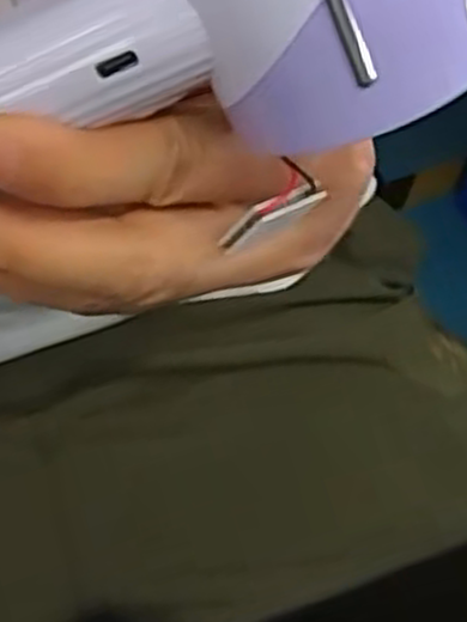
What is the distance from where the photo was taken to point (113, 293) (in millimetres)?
210

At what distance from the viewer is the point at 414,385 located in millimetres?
385

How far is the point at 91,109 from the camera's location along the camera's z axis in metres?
0.18

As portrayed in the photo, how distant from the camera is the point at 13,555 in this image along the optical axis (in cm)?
35.0

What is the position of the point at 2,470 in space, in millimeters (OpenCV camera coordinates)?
(-94, 65, 357)

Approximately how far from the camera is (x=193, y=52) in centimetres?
17.3

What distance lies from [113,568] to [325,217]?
8.35 inches

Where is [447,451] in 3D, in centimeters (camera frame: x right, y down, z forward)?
(8.8, 5.8, 38.0)

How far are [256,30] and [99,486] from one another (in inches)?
10.16

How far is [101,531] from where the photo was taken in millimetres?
379

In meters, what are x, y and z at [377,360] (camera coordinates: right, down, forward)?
(0.060, 0.021, 0.385)

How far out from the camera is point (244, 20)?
165 mm

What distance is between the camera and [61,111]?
0.18 metres

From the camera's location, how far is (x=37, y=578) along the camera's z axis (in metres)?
0.35

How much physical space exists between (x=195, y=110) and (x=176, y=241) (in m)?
0.03
